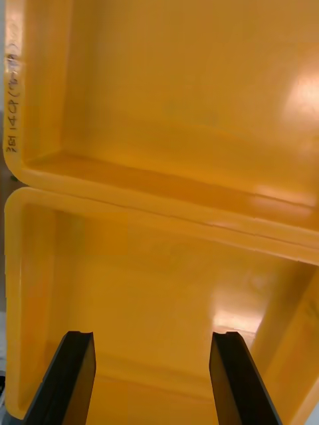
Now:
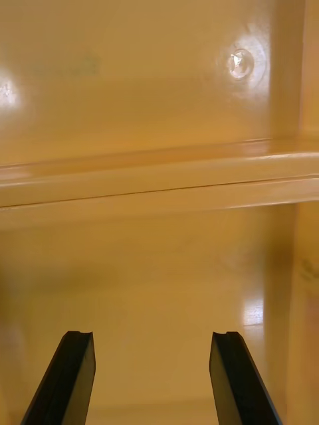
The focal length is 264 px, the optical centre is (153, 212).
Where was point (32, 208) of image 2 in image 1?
[152, 214]
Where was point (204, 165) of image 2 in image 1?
[278, 225]
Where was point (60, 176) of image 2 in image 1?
[180, 200]
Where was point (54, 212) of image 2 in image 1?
[165, 222]
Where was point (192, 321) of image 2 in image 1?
[210, 317]
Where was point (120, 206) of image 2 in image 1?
[212, 232]
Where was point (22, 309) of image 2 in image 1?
[88, 269]
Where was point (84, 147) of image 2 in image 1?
[183, 169]
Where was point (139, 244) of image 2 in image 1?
[195, 250]
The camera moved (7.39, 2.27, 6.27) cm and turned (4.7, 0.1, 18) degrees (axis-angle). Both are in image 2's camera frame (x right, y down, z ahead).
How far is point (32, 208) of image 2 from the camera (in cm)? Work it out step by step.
In image 1: (152, 214)
Lens distortion: small
Corrected for the turn = (152, 214) rotated by (-4.7, -0.1, -18) degrees = (156, 236)
Shift in x = 156 − 32 = 124 px
Pixels from centre = 156 − 153 = 3 px
Depth = (focal length × move right − pixels from centre × move ahead) / shift = (264 × 7.39 − 3 × 6.27) / 124 = (1950.96 − 18.81) / 124 = 1932.15 / 124 = 15.6 cm
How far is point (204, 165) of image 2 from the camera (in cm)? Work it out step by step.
In image 1: (278, 225)
Lens distortion: small
Corrected for the turn = (278, 225) rotated by (-4.7, -0.1, -18) degrees = (279, 207)
Shift in x = 279 − 204 = 75 px
Pixels from centre = 279 − 153 = 126 px
Depth = (focal length × move right − pixels from centre × move ahead) / shift = (264 × 7.39 − 126 × 6.27) / 75 = (1950.96 − 790.02) / 75 = 1160.94 / 75 = 15.5 cm
